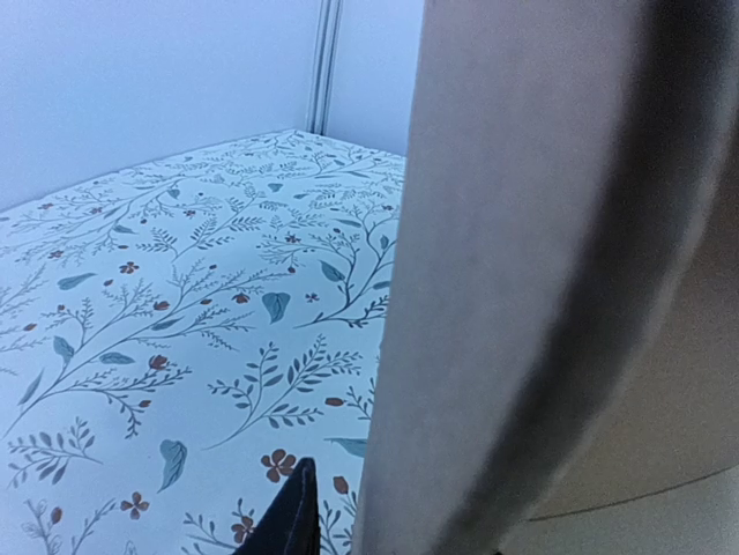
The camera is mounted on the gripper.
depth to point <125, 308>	23.0 cm
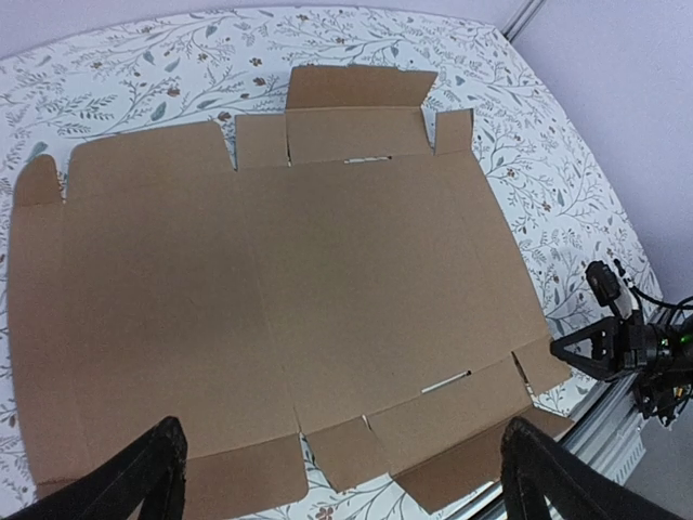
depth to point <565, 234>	48.3 cm
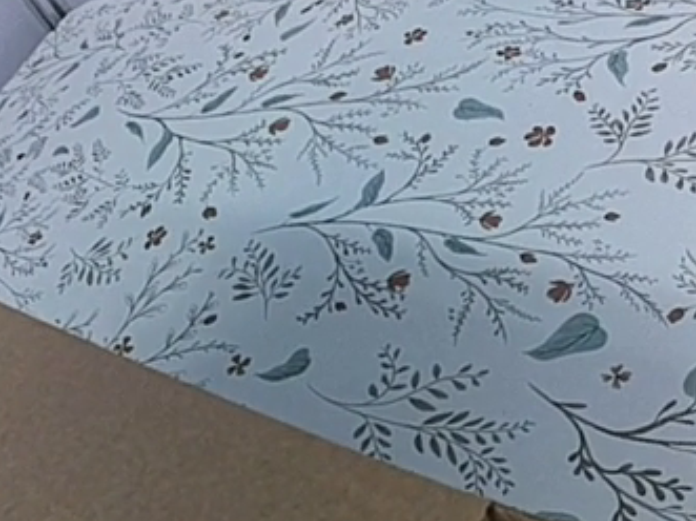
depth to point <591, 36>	40.2 cm
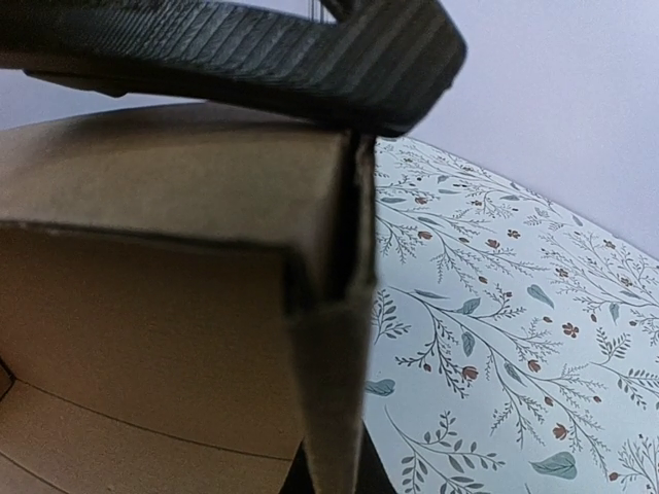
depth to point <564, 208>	41.2 cm
